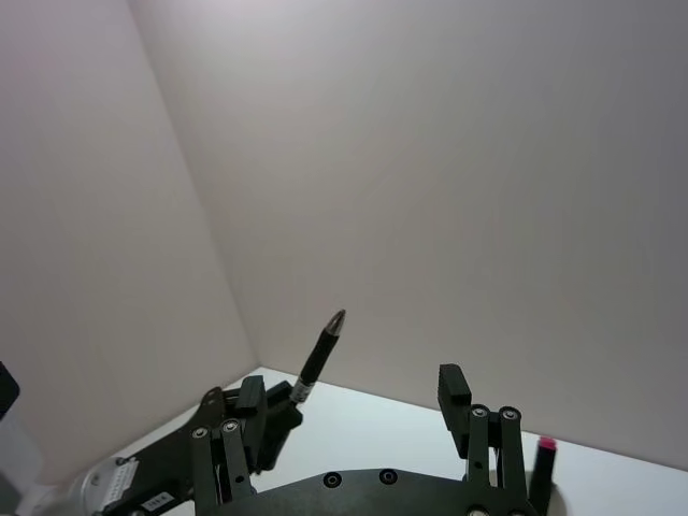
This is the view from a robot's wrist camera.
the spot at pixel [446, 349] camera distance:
623 millimeters
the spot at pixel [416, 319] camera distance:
646 millimeters
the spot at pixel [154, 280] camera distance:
935 millimeters
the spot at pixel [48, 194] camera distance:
799 millimeters
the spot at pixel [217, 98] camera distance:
799 millimeters
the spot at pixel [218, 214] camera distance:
965 millimeters
